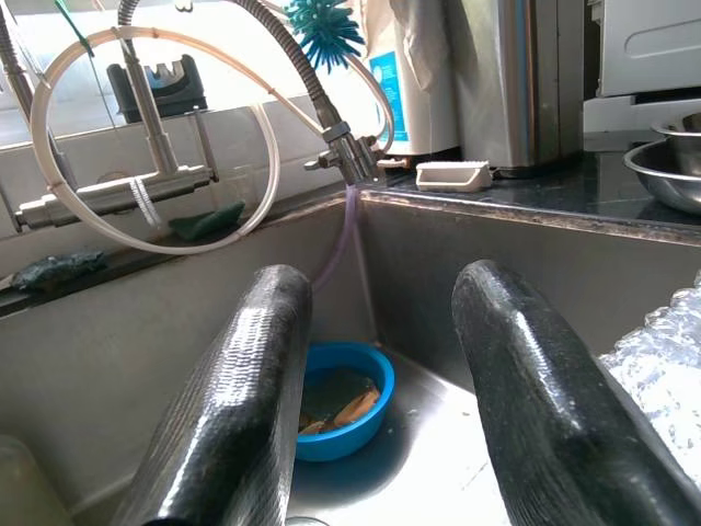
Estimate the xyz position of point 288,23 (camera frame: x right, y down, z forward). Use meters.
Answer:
(-0.058, -0.213, 0.385)

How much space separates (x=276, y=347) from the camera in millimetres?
66

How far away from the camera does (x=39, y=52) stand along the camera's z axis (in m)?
0.389

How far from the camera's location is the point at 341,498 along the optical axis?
1.307 feet

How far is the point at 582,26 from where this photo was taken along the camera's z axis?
1.410 feet

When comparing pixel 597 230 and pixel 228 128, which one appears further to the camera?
pixel 228 128

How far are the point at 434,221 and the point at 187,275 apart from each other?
0.264m

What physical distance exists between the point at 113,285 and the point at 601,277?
42.8 cm

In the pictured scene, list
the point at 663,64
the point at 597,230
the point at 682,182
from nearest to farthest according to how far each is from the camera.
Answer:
1. the point at 682,182
2. the point at 597,230
3. the point at 663,64

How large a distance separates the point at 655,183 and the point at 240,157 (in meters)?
0.411

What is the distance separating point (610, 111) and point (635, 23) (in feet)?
0.367

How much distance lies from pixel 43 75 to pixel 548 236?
0.448m

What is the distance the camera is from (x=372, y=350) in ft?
1.705

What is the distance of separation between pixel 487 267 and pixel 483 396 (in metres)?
0.028

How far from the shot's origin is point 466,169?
0.438 m

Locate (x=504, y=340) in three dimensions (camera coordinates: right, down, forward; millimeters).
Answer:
(25, 13, 73)

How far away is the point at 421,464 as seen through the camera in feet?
1.361

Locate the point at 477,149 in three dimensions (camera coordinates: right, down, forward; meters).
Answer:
(0.137, -0.125, 0.480)

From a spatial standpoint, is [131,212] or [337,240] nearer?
[131,212]

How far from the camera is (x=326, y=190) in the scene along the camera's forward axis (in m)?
0.564

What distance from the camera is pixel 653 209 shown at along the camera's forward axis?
0.963 feet

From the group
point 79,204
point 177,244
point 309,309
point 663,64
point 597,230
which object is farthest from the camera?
point 663,64
